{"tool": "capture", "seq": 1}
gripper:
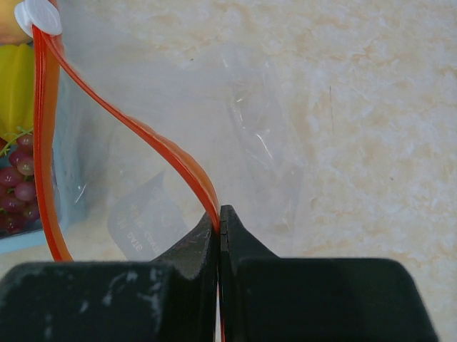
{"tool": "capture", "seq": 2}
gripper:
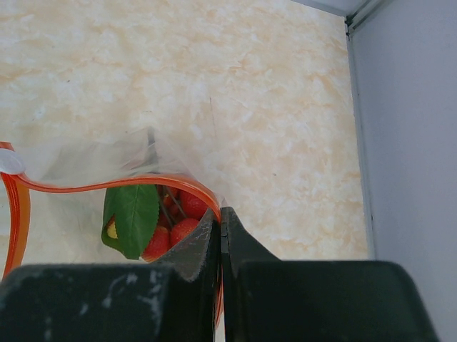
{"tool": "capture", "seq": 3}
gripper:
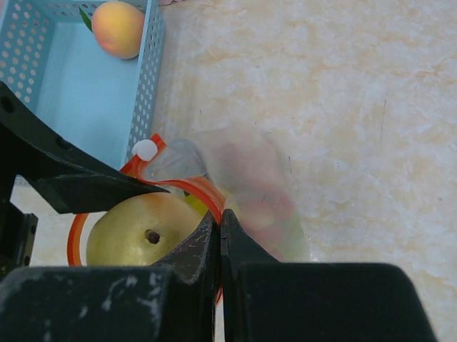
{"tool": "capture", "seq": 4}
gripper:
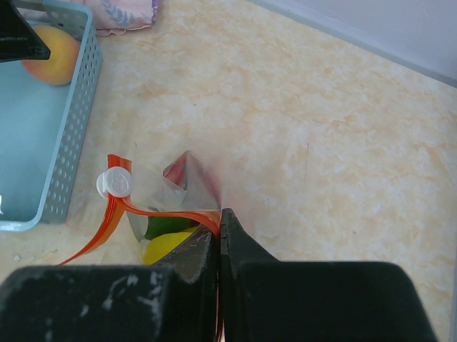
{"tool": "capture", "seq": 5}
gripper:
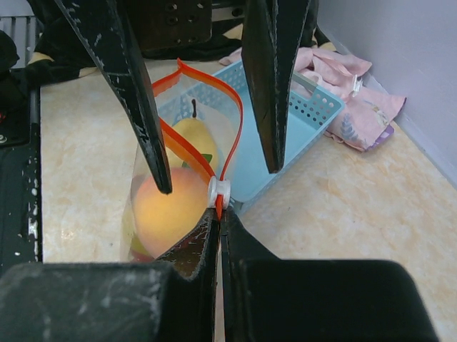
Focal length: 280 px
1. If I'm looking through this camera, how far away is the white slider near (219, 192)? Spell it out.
one hundred thirty-four millimetres
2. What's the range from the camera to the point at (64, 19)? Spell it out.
four hundred ninety-nine millimetres
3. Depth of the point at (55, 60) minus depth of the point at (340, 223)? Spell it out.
ninety-eight millimetres
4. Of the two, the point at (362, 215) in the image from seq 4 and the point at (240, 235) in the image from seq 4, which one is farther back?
the point at (362, 215) in the image from seq 4
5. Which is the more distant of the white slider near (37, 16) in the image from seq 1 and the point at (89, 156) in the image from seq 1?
the point at (89, 156) in the image from seq 1
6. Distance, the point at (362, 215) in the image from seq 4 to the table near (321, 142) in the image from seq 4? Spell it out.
one hundred thirty-one millimetres
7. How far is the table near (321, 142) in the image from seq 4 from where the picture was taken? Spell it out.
four hundred fifty-six millimetres
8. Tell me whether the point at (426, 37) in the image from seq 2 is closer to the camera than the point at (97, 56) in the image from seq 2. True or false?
false
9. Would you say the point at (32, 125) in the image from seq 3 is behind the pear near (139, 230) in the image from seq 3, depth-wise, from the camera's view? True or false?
false
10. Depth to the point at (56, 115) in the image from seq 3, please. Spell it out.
four hundred thirty-four millimetres
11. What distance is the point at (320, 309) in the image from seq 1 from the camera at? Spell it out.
thirty-one millimetres
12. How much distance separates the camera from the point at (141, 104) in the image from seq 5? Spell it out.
one hundred five millimetres
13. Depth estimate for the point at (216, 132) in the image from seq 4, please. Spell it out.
four hundred thirty-four millimetres
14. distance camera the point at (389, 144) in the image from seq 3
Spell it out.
three hundred eighty-eight millimetres
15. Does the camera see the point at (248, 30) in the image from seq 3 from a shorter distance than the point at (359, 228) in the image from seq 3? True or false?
false
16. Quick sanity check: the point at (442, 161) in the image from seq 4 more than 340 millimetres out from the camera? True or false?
true
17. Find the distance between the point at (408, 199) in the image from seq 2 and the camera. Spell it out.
four hundred sixty-five millimetres
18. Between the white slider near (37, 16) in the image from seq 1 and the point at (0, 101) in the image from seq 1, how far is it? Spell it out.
one hundred ninety-four millimetres
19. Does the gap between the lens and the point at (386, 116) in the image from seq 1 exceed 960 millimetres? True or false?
false
